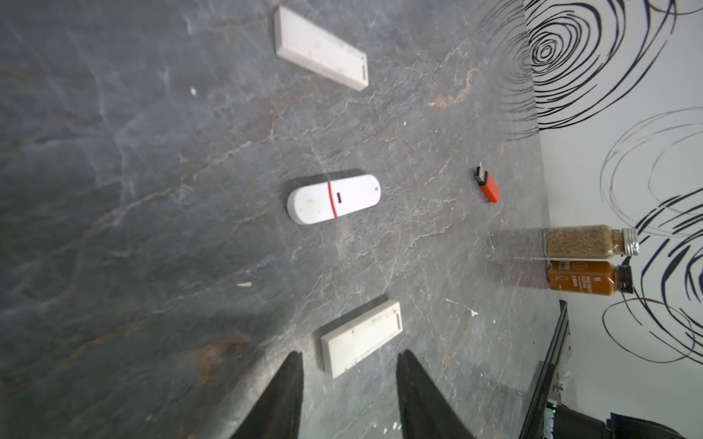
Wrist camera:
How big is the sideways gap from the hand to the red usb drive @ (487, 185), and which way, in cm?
For the red usb drive @ (487, 185): 14.9 cm to the right.

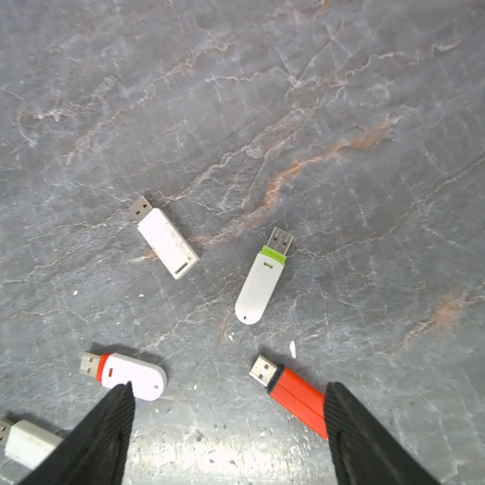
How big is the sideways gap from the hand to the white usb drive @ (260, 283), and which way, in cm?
For the white usb drive @ (260, 283): 1.7 cm to the right.

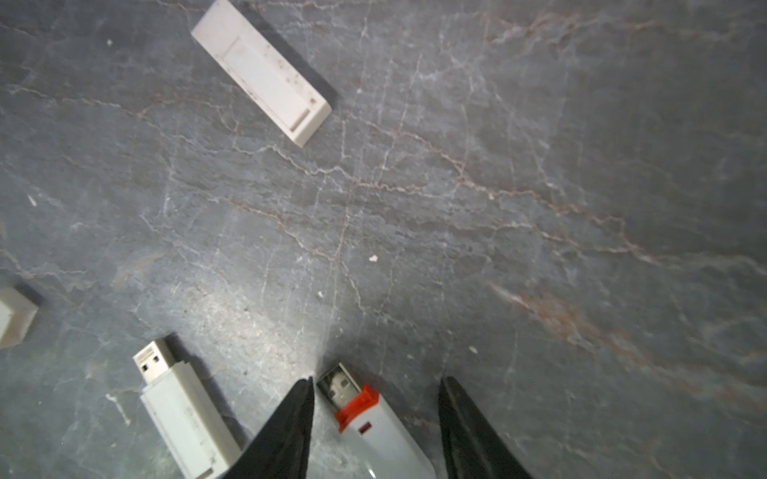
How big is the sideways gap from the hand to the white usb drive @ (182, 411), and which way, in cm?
For the white usb drive @ (182, 411): 7.3 cm to the left.

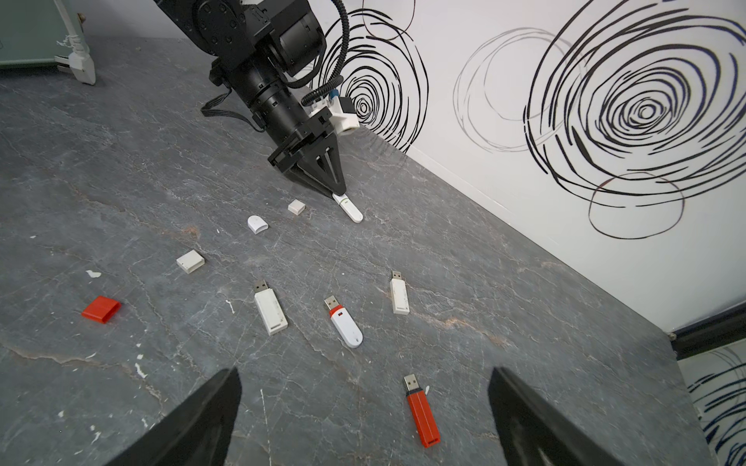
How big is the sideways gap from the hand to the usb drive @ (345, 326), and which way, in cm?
For the usb drive @ (345, 326): 2.1 cm to the left.

